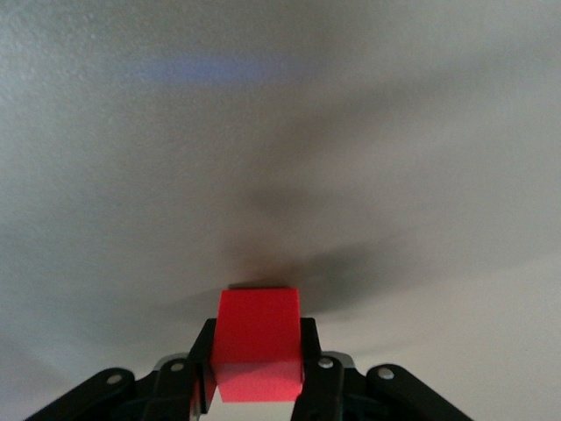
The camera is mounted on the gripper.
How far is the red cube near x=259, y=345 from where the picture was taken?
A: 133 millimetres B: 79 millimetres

A

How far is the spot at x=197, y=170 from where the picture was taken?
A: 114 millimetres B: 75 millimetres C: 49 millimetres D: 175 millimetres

A

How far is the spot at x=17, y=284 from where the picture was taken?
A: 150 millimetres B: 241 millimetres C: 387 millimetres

A

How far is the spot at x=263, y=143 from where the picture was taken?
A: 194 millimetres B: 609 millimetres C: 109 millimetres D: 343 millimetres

C

